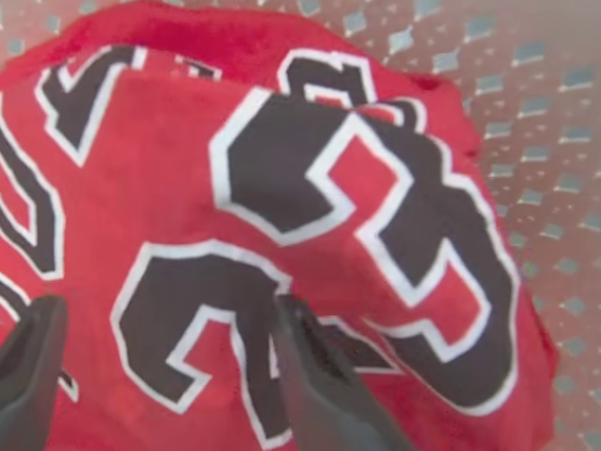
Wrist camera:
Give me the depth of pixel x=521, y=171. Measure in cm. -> About 15.7 centimetres
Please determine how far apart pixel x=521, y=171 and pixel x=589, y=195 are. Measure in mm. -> About 17 millimetres
